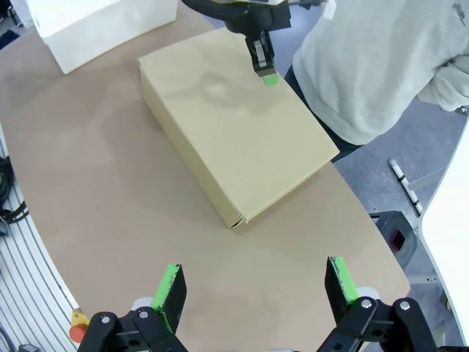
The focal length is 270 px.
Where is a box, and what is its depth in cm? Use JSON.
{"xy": [246, 137], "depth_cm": 41.1}
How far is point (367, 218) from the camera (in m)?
0.549
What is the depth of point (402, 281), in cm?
52.2
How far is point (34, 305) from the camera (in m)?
0.461
